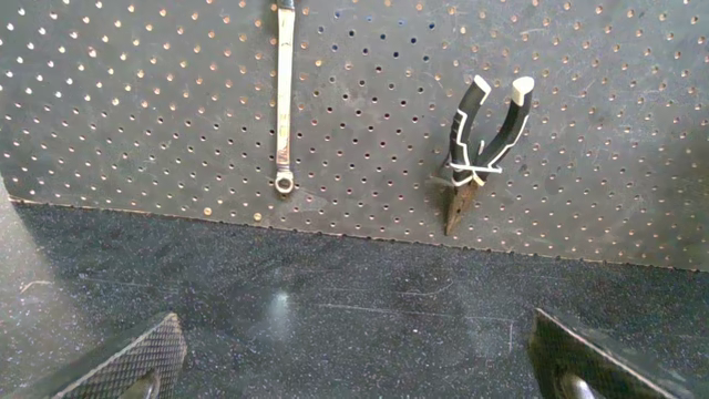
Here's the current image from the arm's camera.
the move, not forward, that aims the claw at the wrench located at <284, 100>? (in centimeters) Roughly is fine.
Left by 7 centimetres, up by 1 centimetre.
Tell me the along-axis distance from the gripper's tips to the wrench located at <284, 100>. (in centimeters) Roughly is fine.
About 25 centimetres.
